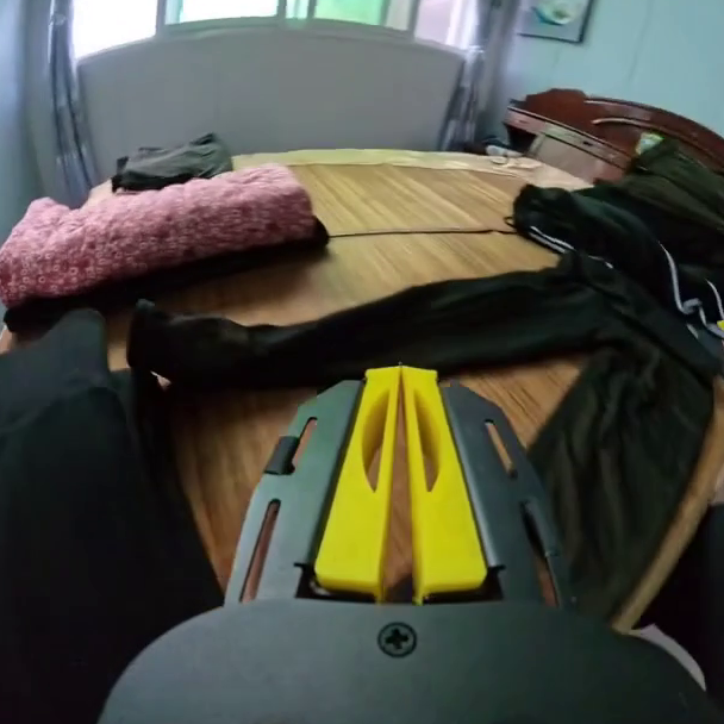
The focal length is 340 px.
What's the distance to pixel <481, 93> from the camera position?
about 2.095 meters
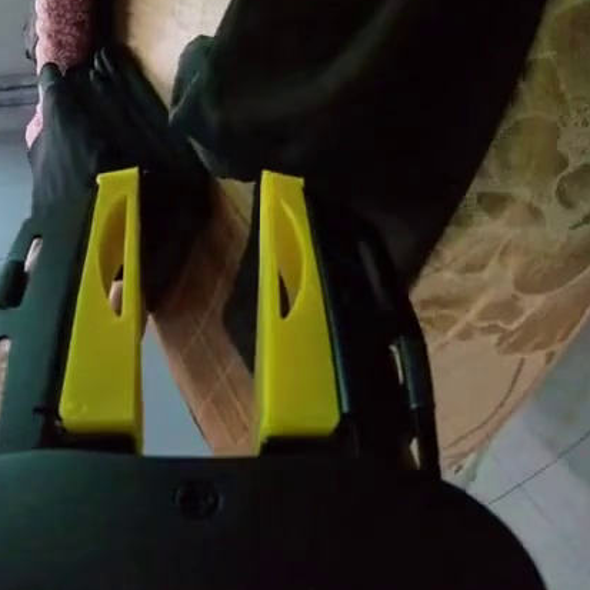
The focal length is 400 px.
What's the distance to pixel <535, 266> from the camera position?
about 0.229 meters
